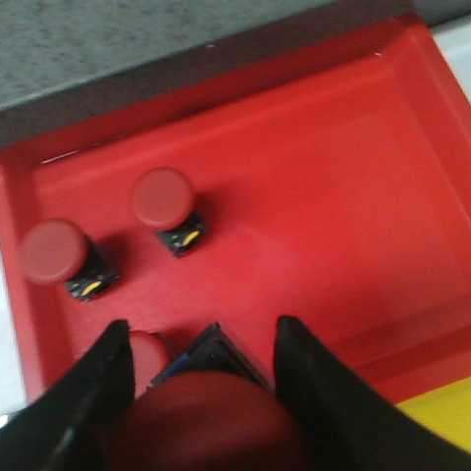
In the comparison between the red tray and the red button located at (x=162, y=196), the closer to the camera is the red button.
The red button located at (x=162, y=196) is roughly 35 mm across.
